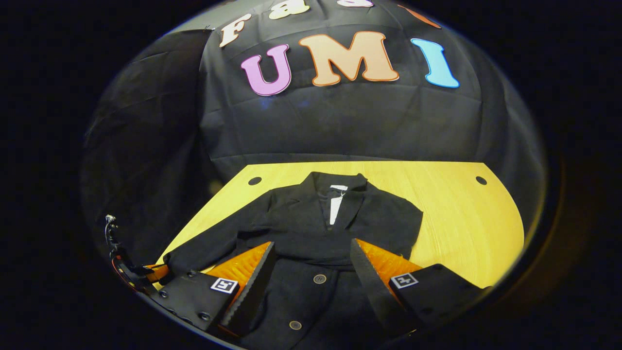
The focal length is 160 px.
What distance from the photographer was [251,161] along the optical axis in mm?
888

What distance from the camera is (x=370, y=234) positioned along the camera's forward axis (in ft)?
0.94

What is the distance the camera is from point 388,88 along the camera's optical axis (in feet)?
1.48

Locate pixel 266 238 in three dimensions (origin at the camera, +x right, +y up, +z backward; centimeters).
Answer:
(-9.3, -12.1, -33.0)

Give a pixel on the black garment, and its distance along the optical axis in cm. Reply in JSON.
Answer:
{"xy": [311, 223], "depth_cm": 35.3}

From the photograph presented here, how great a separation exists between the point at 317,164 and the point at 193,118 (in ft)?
2.89

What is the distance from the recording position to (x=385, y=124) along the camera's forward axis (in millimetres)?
551

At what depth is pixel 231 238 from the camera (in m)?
0.33

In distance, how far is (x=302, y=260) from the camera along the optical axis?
0.27m

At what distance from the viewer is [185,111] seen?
64.9 centimetres

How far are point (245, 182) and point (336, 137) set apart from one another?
0.44 meters

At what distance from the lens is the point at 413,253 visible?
23.2 cm

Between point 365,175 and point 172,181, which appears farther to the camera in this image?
point 172,181

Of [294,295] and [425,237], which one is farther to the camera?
[425,237]

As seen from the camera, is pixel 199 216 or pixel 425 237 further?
pixel 199 216

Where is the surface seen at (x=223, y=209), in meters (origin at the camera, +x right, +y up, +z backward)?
(-0.267, -0.070, -0.452)

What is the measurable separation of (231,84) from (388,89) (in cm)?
77.7

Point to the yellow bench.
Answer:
(452, 219)

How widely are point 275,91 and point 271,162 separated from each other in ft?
1.40
